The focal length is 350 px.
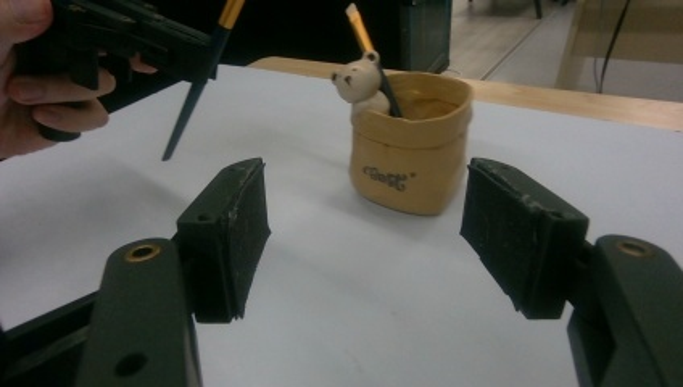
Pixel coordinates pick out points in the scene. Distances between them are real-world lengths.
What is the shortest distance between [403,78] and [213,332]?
207 mm

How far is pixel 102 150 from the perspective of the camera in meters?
0.40

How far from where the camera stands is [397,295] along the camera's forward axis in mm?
201

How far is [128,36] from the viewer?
19.0cm

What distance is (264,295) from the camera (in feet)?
0.70

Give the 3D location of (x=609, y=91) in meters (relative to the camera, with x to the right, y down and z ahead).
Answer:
(1.348, -0.512, 1.742)

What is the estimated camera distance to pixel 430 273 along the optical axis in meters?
0.21

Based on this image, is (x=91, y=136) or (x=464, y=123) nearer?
(x=464, y=123)

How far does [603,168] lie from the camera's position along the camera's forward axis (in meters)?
0.26

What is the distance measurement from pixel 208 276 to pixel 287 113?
35.2 cm

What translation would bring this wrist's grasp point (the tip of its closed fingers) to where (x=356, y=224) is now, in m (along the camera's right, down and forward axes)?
(0.002, 0.016, 0.138)

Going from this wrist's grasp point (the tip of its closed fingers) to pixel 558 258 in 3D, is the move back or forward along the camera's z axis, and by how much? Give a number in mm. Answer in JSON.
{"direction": "back", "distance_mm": 42}

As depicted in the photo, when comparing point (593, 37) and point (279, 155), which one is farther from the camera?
point (593, 37)

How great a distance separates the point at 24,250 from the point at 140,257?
300 millimetres

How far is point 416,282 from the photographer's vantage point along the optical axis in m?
0.20

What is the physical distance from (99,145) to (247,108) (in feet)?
0.58

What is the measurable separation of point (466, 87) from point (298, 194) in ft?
0.49

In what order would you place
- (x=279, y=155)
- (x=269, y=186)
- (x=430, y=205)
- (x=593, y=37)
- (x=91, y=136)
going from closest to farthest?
(x=430, y=205), (x=269, y=186), (x=279, y=155), (x=91, y=136), (x=593, y=37)

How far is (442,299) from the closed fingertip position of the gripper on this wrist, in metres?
0.11

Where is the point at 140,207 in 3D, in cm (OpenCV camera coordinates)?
(-17.4, 1.2, 30.3)

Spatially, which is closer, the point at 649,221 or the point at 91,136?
the point at 649,221

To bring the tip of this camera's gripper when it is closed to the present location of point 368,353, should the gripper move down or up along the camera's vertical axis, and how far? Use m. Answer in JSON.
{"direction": "down", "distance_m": 0.075}

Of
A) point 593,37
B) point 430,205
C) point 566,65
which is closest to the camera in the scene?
point 430,205

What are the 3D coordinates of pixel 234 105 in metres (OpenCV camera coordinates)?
(-0.136, -0.112, 0.447)

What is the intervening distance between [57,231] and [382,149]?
281 millimetres

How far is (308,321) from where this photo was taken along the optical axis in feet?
0.64

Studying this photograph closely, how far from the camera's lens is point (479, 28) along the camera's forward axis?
279.9 centimetres
